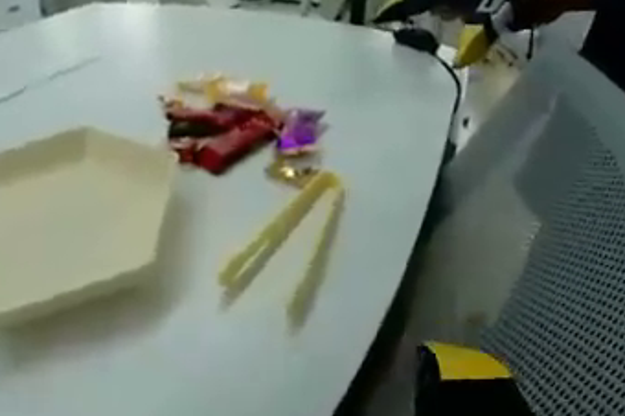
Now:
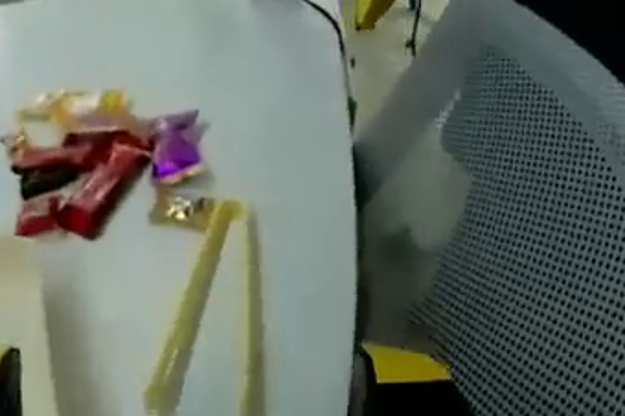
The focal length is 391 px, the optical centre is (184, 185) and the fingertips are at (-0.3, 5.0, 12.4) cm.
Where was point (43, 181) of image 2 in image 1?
[188, 129]
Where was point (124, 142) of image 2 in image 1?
[260, 119]
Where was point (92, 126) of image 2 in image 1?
[238, 101]
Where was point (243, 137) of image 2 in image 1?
[356, 139]
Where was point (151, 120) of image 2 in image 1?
[286, 110]
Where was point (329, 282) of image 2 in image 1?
[389, 248]
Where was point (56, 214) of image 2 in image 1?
[193, 152]
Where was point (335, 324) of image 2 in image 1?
[383, 276]
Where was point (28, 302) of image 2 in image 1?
[157, 199]
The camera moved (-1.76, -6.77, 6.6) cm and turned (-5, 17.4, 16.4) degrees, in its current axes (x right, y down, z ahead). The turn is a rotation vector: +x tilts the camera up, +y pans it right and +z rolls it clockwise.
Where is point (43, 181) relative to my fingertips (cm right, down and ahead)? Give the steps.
In image 1: (188, 129)
Lens distortion: small
Corrected for the turn = (188, 129) rotated by (5, -17.4, -16.4) degrees = (44, 109)
Shift in y = 109 − 181 = -72 px
Pixels from centre = 109 − 185 = -76 px
Depth = (focal length × move down − pixels from centre × move ahead) / shift = (391 × (-6.77) − (-76) × 6.6) / (-72) = (-2647.07 − (-501.6)) / (-72) = -2145.47 / (-72) = 29.8 cm
Right of the camera ≈ -11.4 cm
Down from the camera ≈ -0.3 cm
From the fingertips = (right, down, depth) − fingertips = (-11.4, -0.3, 29.8) − (-0.3, 5.0, 12.4) = (-11.1, -5.3, 17.4) cm
Between the fingers? no
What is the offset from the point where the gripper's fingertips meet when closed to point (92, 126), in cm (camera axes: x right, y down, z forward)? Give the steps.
In image 1: (238, 101)
Lens distortion: small
Corrected for the turn = (238, 101) rotated by (5, -17.4, -16.4) degrees = (88, 68)
Shift in y = 68 − 126 = -58 px
Pixels from centre = 68 − 185 = -117 px
Depth = (focal length × move down − pixels from centre × move ahead) / shift = (391 × (-6.77) − (-117) × 6.6) / (-58) = (-2647.07 − (-772.2)) / (-58) = -1874.87 / (-58) = 32.3 cm
Right of the camera ≈ -7.8 cm
Down from the camera ≈ -5.0 cm
From the fingertips = (right, down, depth) − fingertips = (-7.8, -5.0, 32.3) − (-0.3, 5.0, 12.4) = (-7.5, -10.0, 19.9) cm
Between the fingers? no
